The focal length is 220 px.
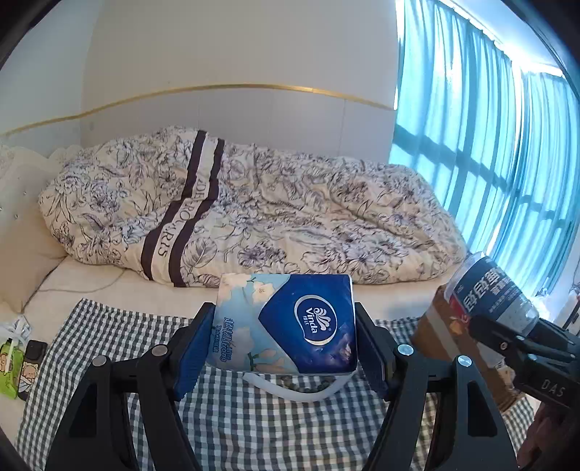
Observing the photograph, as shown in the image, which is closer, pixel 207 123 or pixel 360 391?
pixel 360 391

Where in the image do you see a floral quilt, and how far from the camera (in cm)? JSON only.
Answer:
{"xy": [254, 207], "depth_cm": 72.6}

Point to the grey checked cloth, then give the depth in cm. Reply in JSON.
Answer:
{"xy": [254, 417], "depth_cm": 25.8}

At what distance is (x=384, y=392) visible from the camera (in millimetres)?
58

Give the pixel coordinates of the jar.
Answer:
[493, 294]

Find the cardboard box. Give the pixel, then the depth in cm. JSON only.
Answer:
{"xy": [446, 326], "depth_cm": 27.8}

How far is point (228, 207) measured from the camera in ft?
2.343

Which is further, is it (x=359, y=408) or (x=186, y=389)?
(x=359, y=408)

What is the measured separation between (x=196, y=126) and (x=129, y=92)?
53.9 cm

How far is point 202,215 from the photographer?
2.085ft

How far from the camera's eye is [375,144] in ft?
3.576

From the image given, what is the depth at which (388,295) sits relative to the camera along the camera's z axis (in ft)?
1.678

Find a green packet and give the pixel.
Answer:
[15, 362]

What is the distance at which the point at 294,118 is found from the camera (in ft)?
3.320

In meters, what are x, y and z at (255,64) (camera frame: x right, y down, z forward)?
(-0.132, -0.945, 0.854)

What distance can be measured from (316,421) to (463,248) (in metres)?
0.674

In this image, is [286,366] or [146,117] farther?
[146,117]

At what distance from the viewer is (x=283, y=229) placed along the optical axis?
24.11 inches

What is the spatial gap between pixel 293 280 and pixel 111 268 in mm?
656

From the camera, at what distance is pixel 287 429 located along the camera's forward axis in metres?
0.243

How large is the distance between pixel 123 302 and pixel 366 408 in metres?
0.548

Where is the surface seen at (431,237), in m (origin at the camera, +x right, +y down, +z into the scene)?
(0.449, -0.032, 0.558)
